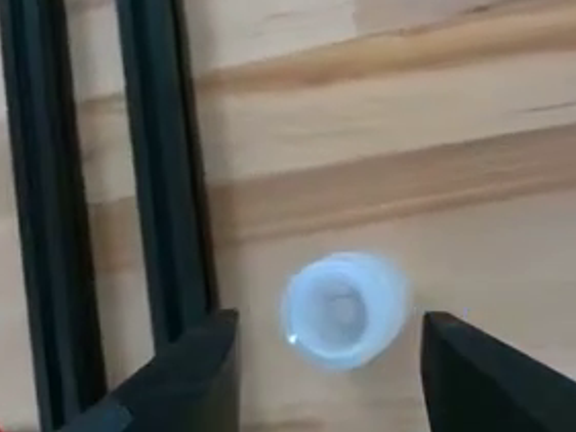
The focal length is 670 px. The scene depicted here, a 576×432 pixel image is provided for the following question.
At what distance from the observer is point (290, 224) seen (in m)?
0.249

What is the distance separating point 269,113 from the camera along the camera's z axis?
0.252m

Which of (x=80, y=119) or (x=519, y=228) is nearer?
(x=519, y=228)

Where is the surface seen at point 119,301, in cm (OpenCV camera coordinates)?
(-6.8, 3.5, 26.5)

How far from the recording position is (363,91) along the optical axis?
9.50 inches

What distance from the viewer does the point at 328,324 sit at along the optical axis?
18.9 centimetres

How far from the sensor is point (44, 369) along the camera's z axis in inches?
10.09

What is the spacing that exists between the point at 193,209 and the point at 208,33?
0.071 metres

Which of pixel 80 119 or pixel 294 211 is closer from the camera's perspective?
pixel 294 211

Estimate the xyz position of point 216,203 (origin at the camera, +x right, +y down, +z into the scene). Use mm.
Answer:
(-28, -5, 258)

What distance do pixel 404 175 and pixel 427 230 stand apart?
0.069 feet

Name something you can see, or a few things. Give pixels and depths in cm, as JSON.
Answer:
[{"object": "white bottle", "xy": [343, 308], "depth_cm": 19.0}]

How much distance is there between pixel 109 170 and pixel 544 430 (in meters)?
0.228

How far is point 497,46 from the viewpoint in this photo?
0.228m

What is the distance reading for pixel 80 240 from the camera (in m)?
0.264

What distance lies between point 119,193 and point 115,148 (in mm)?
18

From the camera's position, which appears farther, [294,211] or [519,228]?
[294,211]

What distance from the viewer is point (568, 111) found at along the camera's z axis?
8.70 inches
